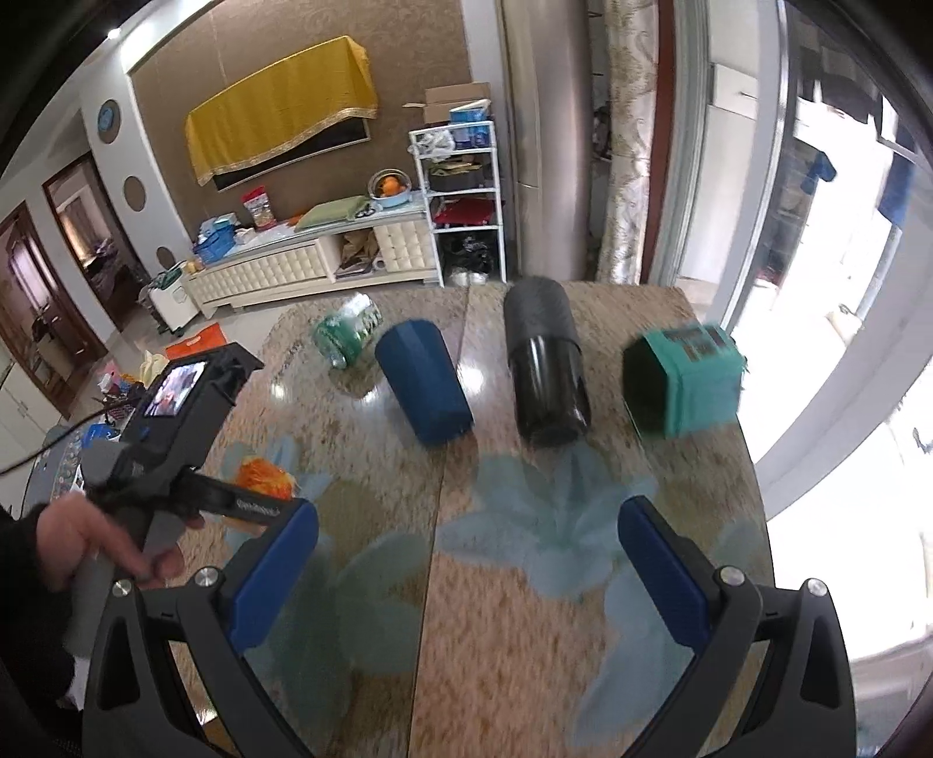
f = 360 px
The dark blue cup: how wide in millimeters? My estimate is 60 millimeters.
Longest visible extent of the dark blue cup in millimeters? Best guess, 124 millimeters.
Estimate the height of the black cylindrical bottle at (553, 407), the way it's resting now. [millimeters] Its top is 77 millimeters up.
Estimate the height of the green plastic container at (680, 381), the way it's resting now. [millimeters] It stands 97 millimeters high.
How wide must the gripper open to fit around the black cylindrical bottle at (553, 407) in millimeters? roughly 67 millimeters
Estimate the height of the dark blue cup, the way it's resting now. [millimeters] Its top is 73 millimeters up.
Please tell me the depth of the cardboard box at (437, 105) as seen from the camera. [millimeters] 1088 millimeters.
